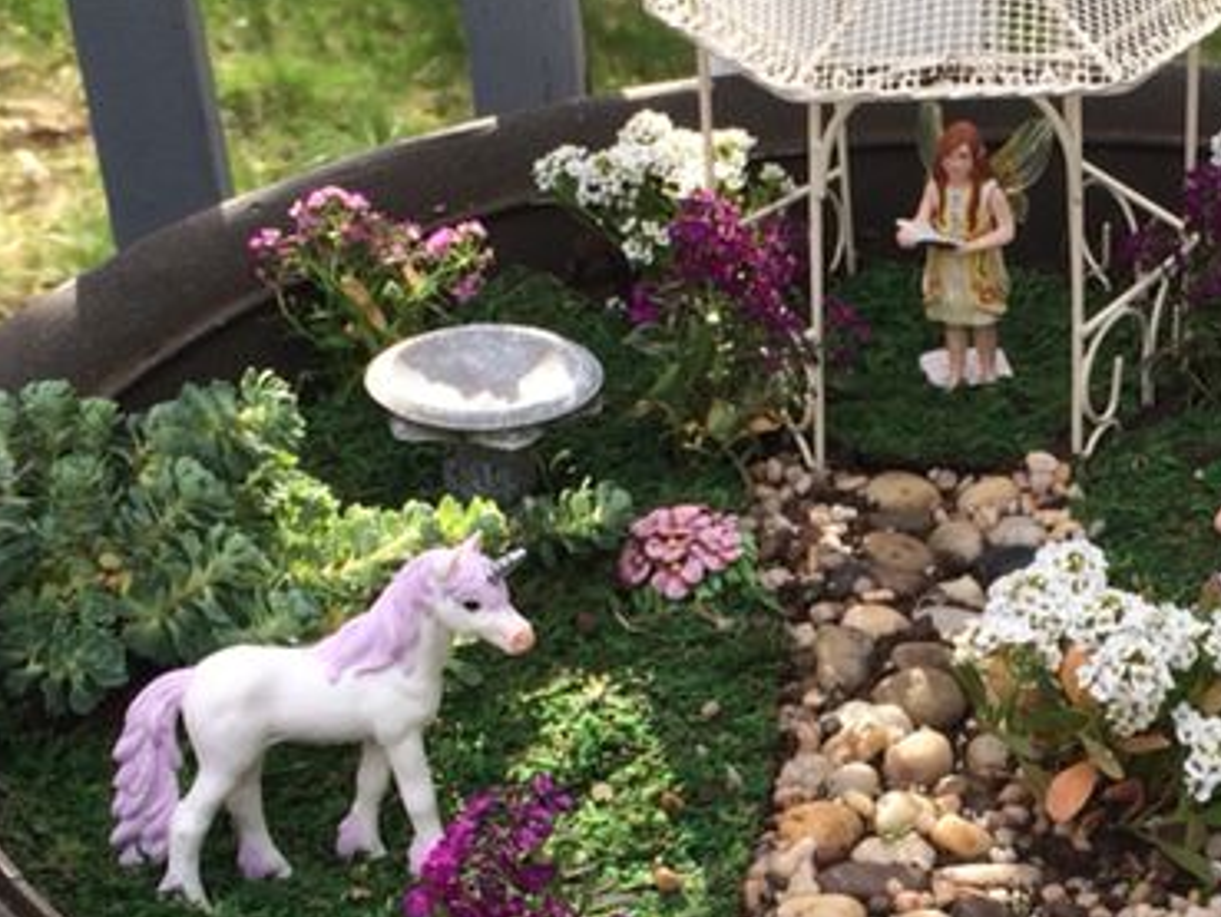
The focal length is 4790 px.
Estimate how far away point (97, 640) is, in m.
1.070
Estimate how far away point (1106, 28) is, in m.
1.141
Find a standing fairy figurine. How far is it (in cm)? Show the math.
Location: (964, 259)
Opposite edges: (957, 120), (957, 392)
Size in the image = 392 − 120 = 272 px
Physical size ≈ 6.8 cm
Distance from the camera = focal length × physical size ÷ size in the image = 4790 × 6.8 ÷ 272 = 119.8 cm
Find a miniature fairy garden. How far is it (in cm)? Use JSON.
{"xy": [977, 653], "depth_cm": 107.8}
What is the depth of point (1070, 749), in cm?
108.2
